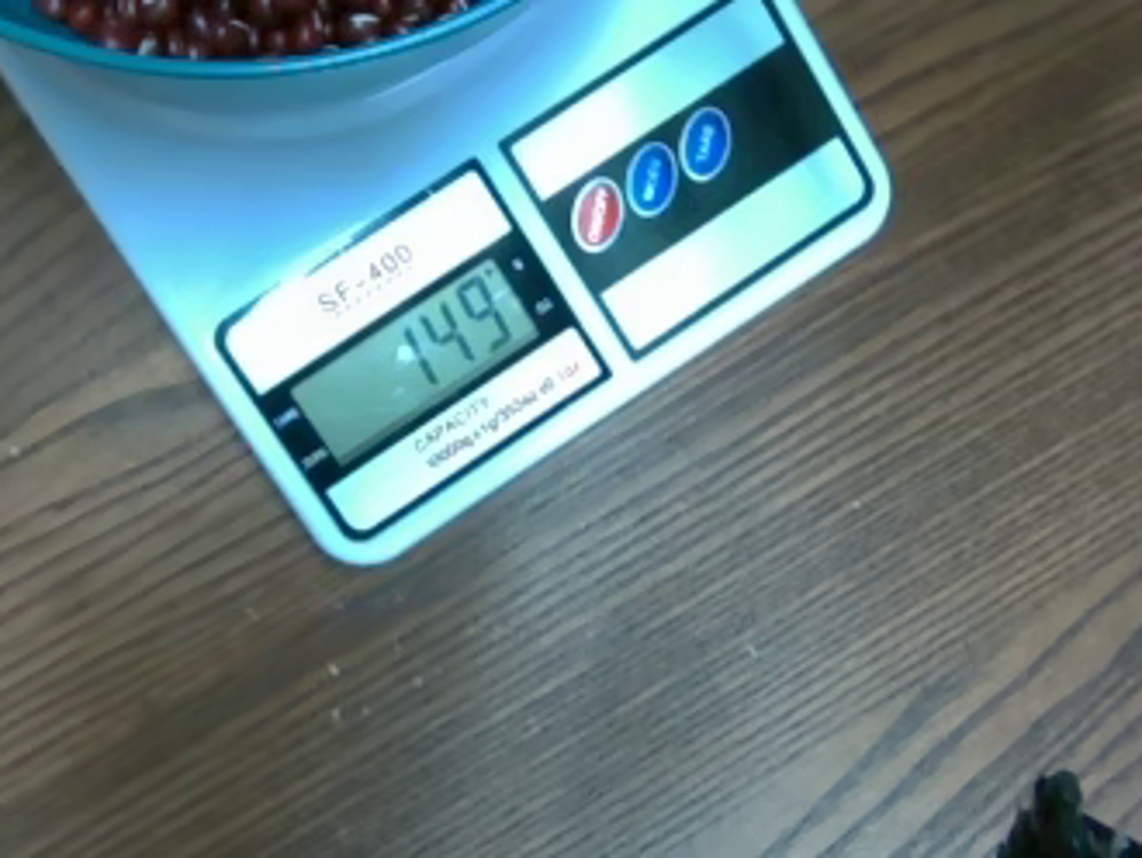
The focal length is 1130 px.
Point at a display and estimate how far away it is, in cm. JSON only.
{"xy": [448, 340], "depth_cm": 24.7}
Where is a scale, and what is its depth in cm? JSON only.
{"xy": [441, 254], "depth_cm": 24.3}
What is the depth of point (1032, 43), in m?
0.27
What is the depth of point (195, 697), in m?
0.26
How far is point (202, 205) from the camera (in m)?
0.24
